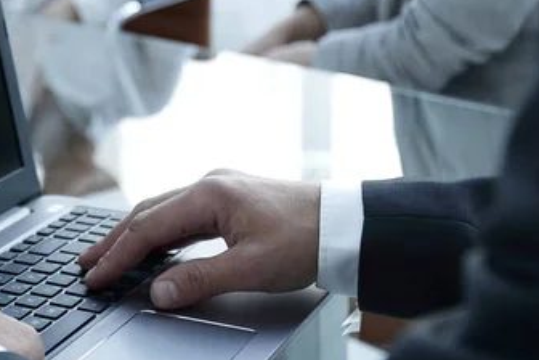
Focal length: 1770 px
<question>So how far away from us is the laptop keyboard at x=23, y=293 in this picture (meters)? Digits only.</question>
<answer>1.111</answer>
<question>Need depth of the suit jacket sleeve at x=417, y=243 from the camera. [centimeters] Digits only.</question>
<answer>109.7</answer>
